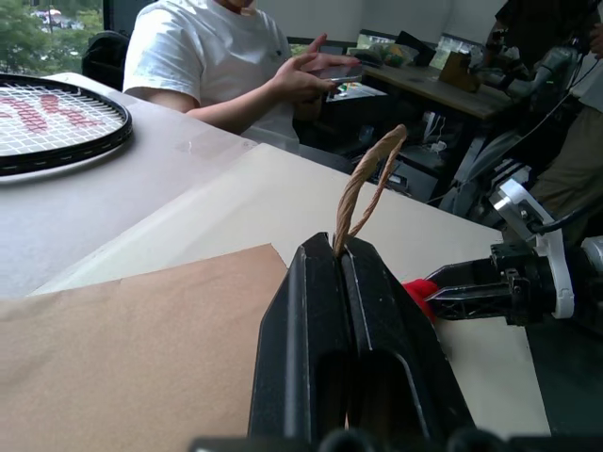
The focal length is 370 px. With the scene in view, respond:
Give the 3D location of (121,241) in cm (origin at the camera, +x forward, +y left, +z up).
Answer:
(32.8, 16.0, -1.3)

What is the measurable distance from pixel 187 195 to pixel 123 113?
206 mm

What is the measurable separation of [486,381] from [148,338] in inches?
9.93

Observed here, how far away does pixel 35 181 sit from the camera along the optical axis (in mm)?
365

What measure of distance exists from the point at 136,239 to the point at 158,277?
0.182 ft

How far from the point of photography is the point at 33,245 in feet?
0.976

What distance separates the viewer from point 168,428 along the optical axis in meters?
0.202

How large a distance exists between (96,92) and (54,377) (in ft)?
1.552

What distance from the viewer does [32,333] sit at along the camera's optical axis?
231mm

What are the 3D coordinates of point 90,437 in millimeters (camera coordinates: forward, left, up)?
(186, 107, -107)

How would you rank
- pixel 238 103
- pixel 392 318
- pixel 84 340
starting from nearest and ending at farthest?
pixel 392 318, pixel 84 340, pixel 238 103

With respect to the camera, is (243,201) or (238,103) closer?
(243,201)

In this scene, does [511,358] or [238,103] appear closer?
[511,358]

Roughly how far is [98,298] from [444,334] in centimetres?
27.6

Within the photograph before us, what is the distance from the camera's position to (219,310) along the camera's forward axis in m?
0.283

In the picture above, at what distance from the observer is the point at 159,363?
23.3 cm

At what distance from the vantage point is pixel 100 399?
20.6 cm

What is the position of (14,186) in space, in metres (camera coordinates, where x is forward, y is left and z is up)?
(0.350, 0.273, 0.038)

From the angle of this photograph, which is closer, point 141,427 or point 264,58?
point 141,427

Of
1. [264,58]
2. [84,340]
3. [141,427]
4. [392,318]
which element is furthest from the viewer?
[264,58]

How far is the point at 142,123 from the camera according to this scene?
1.782 feet

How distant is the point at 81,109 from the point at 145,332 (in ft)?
1.293

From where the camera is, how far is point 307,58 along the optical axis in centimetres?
73.9
